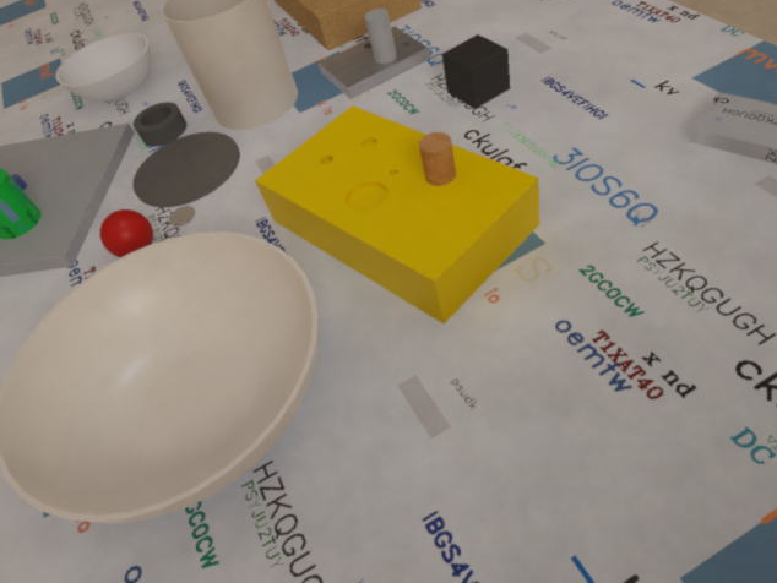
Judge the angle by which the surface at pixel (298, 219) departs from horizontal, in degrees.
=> 90°
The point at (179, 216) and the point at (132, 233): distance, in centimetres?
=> 5.5 centimetres
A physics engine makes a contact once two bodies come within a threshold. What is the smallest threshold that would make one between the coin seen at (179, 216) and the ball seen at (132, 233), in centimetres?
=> 1.9 centimetres
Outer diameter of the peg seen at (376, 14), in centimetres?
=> 2.2 centimetres
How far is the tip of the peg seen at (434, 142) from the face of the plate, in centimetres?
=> 2.9 centimetres
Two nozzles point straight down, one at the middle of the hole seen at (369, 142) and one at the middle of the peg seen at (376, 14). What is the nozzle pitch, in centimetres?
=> 18.1 centimetres
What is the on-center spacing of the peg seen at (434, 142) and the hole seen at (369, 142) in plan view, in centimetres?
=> 7.4 centimetres
